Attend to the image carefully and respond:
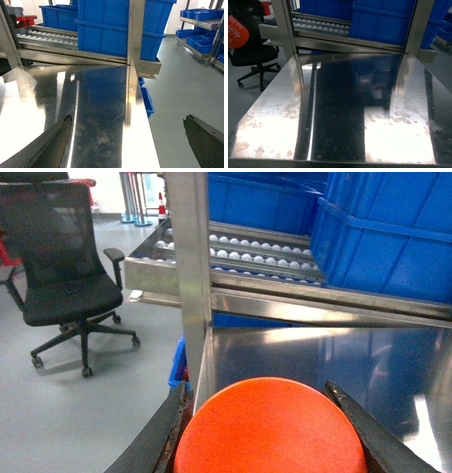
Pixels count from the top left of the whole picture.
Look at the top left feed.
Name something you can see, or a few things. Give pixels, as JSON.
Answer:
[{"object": "blue crate", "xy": [145, 101]}]

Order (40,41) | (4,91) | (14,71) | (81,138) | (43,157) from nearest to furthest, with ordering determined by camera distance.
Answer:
(43,157), (81,138), (4,91), (14,71), (40,41)

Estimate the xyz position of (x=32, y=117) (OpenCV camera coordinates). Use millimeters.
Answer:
(-236, 88, 399)

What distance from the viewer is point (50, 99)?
1.558 feet

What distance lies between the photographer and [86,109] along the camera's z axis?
16.99 inches

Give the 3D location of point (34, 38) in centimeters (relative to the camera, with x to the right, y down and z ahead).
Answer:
(-52.3, -31.4, 90.8)

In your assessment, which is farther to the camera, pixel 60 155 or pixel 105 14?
pixel 105 14

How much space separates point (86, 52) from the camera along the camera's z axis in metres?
0.764

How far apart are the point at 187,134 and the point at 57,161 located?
0.281 feet

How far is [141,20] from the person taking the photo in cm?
61.8

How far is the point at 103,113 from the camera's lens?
1.362 feet

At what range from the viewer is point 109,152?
30.3 centimetres

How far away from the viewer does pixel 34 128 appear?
36.5cm

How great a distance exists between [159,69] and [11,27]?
788 mm

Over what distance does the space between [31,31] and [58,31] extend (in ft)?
0.645

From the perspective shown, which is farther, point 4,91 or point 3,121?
point 4,91

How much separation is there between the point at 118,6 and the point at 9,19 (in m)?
0.519

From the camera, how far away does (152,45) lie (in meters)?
0.761
